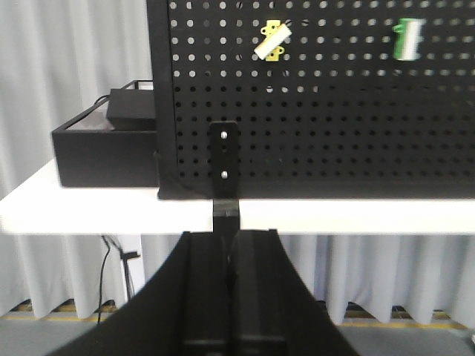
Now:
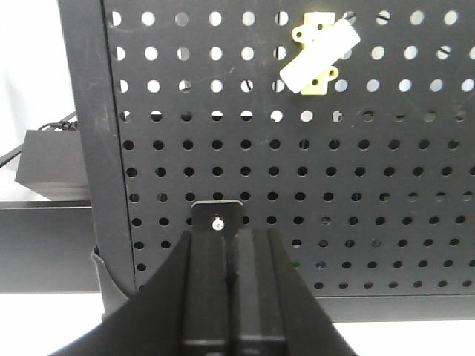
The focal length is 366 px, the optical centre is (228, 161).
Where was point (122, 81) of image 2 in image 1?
[175, 54]
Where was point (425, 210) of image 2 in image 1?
[336, 127]
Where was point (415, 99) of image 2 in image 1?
[325, 63]
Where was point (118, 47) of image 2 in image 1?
[174, 37]
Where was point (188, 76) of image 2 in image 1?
[209, 52]
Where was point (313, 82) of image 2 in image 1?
[271, 55]
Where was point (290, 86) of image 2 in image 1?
[260, 56]
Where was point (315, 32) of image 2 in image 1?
[271, 29]
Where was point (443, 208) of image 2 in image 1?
[346, 126]
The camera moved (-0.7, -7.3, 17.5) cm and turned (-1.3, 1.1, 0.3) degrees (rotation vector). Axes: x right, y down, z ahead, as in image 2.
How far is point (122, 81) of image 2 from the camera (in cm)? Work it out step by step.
Same point in image 1: (175, 54)
Lens distortion: small
With the camera's turn undone = (175, 54) rotated by (1.3, -1.1, -0.3) degrees = (167, 45)
Parallax in x = 167 − 122 = 45 px
Pixels from centre = 167 − 228 = -61 px
Depth = (focal length × move right − pixels from centre × move ahead) ÷ parallax = (366 × (-0.7) − (-61) × 17.5) ÷ 45 = (-256.2 − (-1067.5)) ÷ 45 = 811.3 ÷ 45 = 18.0 cm
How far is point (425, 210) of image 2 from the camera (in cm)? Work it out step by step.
Same point in image 1: (336, 127)
Lens distortion: small
With the camera's turn undone = (336, 127) rotated by (1.3, -1.1, -0.3) degrees = (328, 118)
Parallax in x = 328 − 425 = -97 px
Pixels from centre = 328 − 228 = 100 px
Depth = (focal length × move right − pixels from centre × move ahead) ÷ parallax = (366 × (-0.7) − 100 × 17.5) ÷ (-97) = (-256.2 − 1750) ÷ (-97) = -2006.2 ÷ (-97) = 20.7 cm
